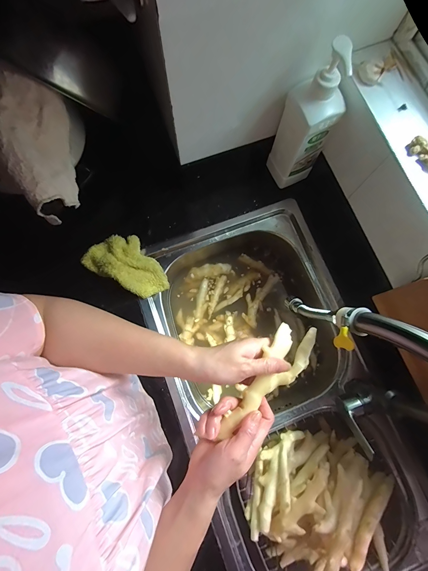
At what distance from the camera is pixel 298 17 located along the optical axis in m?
0.369

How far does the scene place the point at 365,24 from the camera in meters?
0.411

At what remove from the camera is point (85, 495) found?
0.235 m

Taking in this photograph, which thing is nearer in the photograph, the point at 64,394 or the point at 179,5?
the point at 64,394

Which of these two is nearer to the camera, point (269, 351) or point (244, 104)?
point (269, 351)

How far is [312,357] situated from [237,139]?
52.4 centimetres

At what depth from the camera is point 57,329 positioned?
31.9 centimetres

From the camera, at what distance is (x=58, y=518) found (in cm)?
20.7

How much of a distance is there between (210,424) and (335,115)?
0.504 metres

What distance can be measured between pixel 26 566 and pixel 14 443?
7.4cm

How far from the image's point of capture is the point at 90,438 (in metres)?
0.265

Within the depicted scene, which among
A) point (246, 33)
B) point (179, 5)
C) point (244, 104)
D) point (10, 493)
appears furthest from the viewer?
point (244, 104)

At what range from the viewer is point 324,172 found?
64.2cm

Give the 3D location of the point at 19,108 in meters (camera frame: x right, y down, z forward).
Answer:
(-0.271, -0.246, 0.382)

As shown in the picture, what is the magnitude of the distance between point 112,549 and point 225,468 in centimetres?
13.0

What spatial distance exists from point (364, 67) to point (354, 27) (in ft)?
0.180

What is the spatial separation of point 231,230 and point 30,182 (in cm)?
39.1

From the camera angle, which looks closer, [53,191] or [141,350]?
[141,350]

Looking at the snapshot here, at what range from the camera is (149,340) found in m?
0.336

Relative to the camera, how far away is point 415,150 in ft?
1.319

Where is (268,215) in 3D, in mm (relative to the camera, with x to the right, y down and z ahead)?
(128, -163, 639)

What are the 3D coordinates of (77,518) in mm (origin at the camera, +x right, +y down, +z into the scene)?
(-110, 187, 220)

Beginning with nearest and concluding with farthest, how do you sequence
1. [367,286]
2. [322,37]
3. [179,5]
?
1. [179,5]
2. [322,37]
3. [367,286]
